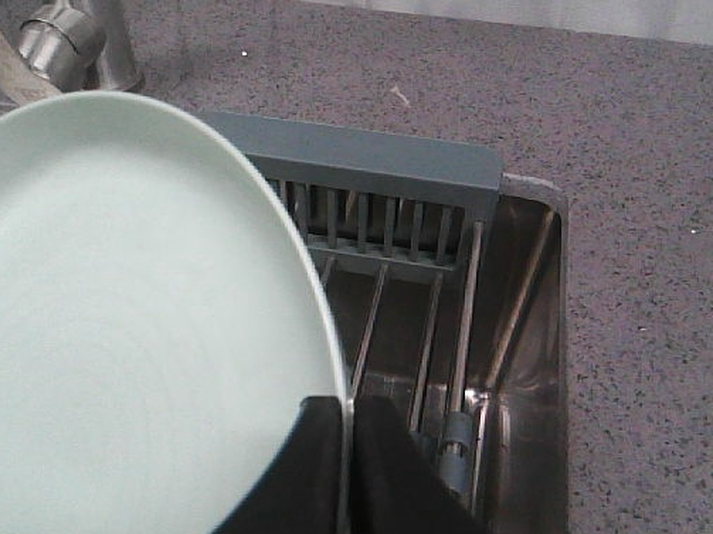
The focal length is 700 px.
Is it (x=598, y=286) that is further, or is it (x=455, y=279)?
(x=455, y=279)

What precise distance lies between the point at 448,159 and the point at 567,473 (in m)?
0.198

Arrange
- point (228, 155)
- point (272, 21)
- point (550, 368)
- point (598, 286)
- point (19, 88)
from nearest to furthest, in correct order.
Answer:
point (228, 155), point (550, 368), point (598, 286), point (19, 88), point (272, 21)

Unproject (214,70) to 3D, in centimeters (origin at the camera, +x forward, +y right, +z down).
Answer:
(47.9, -9.6, -13.4)

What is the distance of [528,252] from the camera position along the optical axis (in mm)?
406

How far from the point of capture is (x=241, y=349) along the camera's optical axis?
0.526 feet

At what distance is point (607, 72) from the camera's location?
47.6 cm

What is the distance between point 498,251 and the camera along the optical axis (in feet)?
1.369

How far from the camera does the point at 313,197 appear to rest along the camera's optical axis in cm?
43.0

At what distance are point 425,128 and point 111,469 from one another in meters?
0.315

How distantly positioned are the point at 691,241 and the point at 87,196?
300 millimetres

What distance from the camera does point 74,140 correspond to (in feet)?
0.632

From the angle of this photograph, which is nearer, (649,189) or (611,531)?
(611,531)

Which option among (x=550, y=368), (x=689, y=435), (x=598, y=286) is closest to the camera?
(x=689, y=435)

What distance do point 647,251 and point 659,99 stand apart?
0.143 m

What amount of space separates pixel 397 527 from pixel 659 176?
373 millimetres

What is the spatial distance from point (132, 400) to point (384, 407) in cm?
8.4

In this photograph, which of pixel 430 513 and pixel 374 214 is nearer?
pixel 430 513

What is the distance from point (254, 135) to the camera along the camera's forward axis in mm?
425

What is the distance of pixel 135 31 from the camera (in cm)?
51.5

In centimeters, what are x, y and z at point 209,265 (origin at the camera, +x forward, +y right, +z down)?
(16.9, -3.5, 0.0)

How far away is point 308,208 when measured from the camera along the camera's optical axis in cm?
43.7

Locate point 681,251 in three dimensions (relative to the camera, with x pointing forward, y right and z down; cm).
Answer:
(36.1, 16.5, -0.8)
